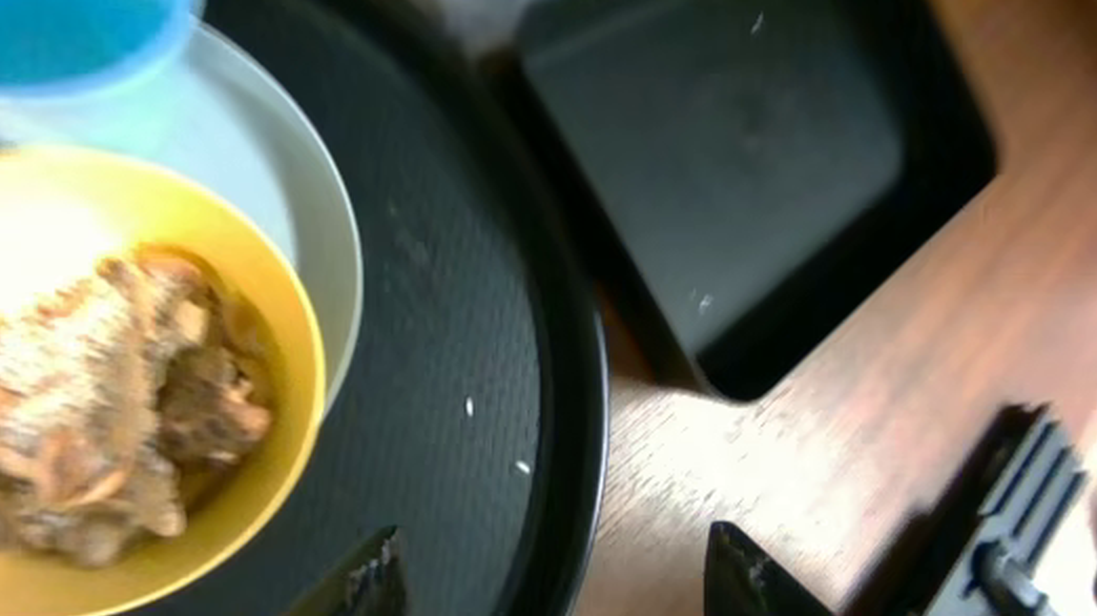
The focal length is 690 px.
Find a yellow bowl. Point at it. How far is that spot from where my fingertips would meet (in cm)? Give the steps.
Where the fingertips would meet: at (553, 560), depth ~ 9.5 cm
Yellow bowl: at (5, 219), depth ~ 18.5 cm
Ahead = object depth - fingertip depth = 18.5 - 9.5 = 9.0 cm
Right of the fingertips ~ -15.1 cm
Down from the fingertips ~ -6.1 cm
Straight-line distance = sqrt(ahead**2 + right**2 + down**2) = sqrt(9.0**2 + (-15.1)**2 + (-6.1)**2) = 18.6 cm
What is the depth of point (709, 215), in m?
0.344
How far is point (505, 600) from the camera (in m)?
0.269
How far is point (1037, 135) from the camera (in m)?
0.499
